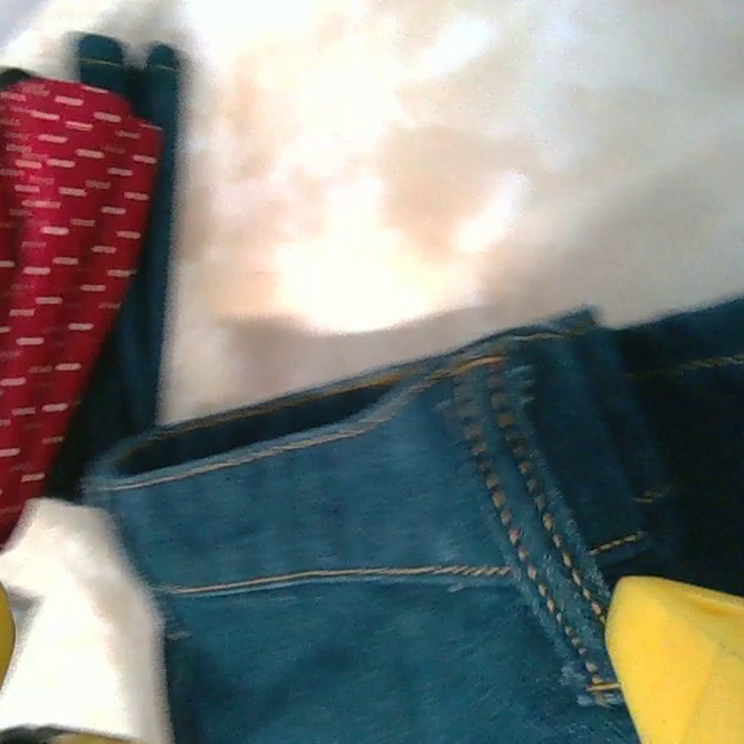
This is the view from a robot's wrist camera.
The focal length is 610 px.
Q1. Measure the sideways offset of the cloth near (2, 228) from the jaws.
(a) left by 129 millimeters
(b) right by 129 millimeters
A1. (a)

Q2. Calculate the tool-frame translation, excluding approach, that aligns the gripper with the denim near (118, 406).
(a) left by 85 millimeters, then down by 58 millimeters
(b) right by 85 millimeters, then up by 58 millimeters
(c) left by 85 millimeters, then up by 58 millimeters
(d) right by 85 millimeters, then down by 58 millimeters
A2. (a)

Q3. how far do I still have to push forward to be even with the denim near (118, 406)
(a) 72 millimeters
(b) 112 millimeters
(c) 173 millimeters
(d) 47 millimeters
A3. (c)

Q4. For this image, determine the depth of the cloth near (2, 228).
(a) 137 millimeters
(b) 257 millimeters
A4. (b)

